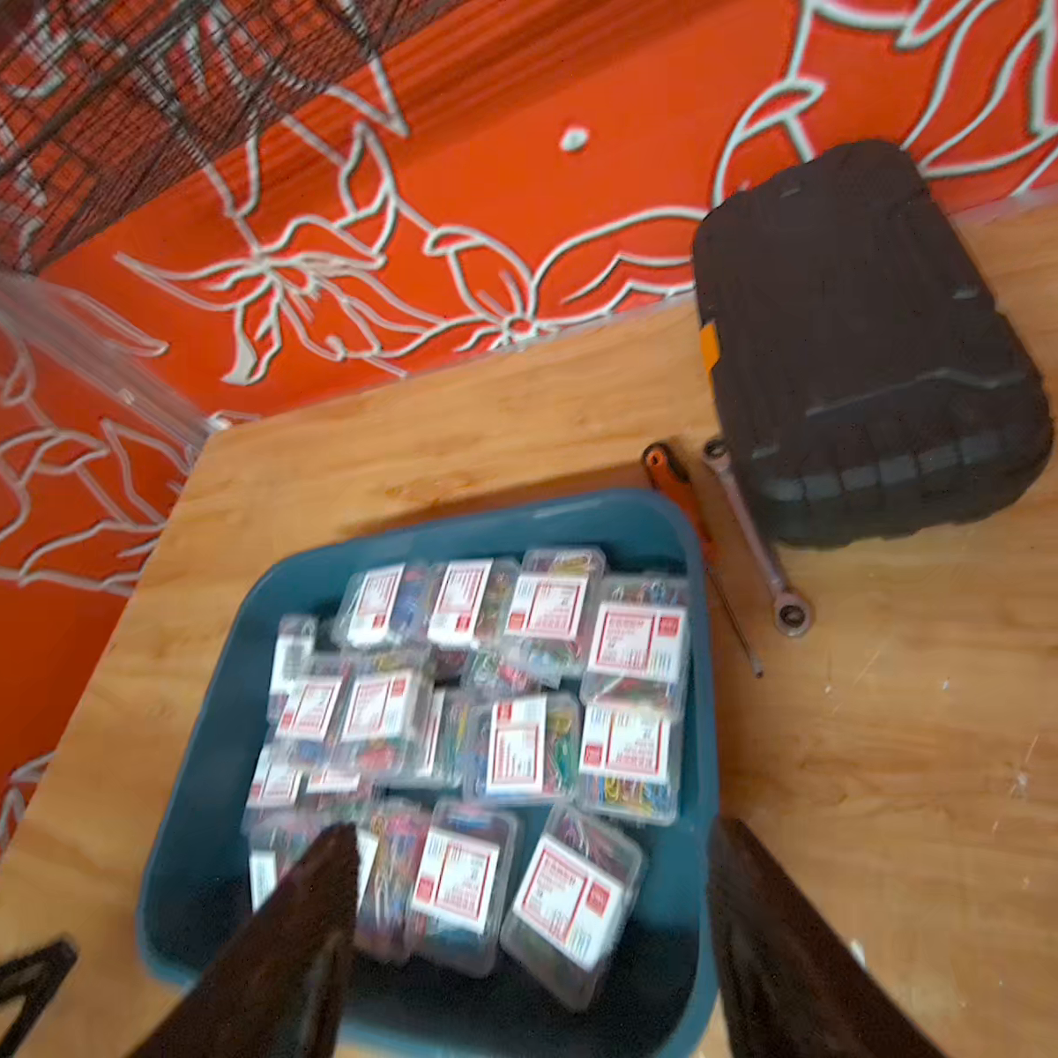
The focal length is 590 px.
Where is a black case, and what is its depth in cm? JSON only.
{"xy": [886, 424], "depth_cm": 28.6}
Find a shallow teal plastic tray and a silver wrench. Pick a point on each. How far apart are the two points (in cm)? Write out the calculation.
Shallow teal plastic tray: pixel (416, 1008), depth ≈ 29.2 cm
Silver wrench: pixel (793, 611), depth ≈ 33.1 cm
Offset in the image plane ≈ 26.9 cm
Depth offset = 33.1 − 29.2 = 3.9 cm
Total distance = √(offset in the image plane² + depth offset²) = √(26.9² + 3.9²) = 27.2 cm
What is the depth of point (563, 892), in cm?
28.9
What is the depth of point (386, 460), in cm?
58.0
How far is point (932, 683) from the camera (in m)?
0.285
